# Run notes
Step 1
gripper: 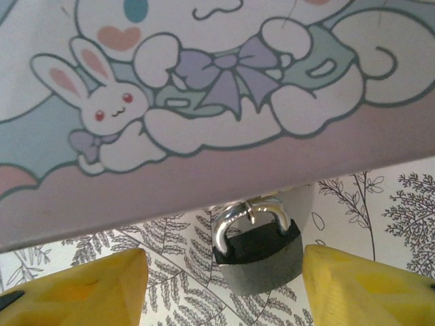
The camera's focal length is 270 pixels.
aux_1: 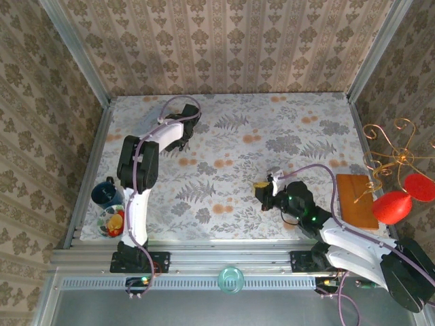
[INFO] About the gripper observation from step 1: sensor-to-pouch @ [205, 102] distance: 5.0 centimetres.
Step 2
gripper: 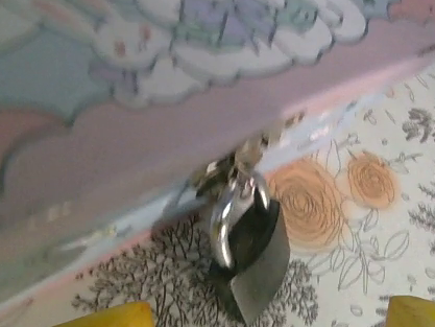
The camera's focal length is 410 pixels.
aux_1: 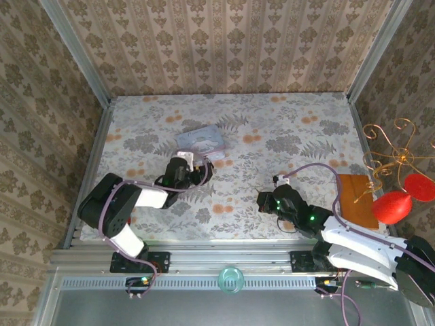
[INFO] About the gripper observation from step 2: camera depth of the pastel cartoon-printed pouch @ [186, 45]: 8.3 centimetres.
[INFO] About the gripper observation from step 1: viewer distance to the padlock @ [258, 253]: 9.5 centimetres.
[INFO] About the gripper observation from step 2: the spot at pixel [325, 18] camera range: 9.9 centimetres.
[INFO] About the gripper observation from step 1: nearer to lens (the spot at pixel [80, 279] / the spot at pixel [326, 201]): The spot at pixel [80, 279].
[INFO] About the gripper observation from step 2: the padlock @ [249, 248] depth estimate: 11.9 centimetres.
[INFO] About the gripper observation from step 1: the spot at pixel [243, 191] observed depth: 4.8 centimetres.
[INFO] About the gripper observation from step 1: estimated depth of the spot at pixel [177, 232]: 12.2 centimetres.
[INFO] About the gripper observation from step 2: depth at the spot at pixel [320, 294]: 14.8 centimetres.
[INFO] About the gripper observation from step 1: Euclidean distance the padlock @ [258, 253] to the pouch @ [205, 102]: 6.5 centimetres.
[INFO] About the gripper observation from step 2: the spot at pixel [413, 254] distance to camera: 17.3 centimetres.
